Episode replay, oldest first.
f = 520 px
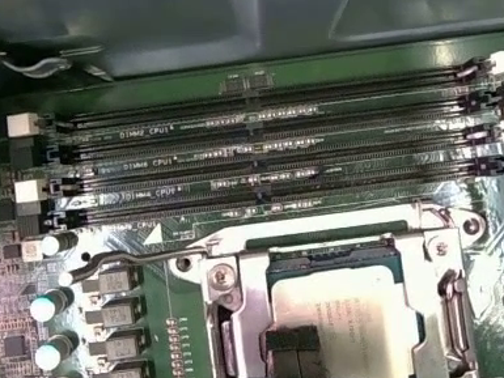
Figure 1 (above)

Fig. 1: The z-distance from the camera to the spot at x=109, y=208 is seven inches.
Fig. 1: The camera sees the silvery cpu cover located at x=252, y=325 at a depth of six inches.
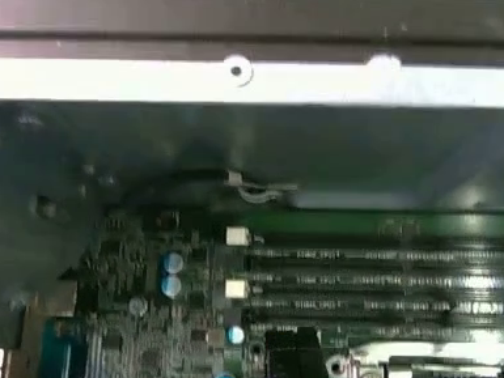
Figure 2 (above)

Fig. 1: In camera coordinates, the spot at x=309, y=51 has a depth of seven inches.
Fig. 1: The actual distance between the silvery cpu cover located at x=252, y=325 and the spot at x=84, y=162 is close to three inches.
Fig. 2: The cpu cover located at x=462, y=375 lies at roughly eight inches from the camera.
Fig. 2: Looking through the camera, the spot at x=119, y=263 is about nine inches away.
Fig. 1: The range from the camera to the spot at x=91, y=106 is seven inches.
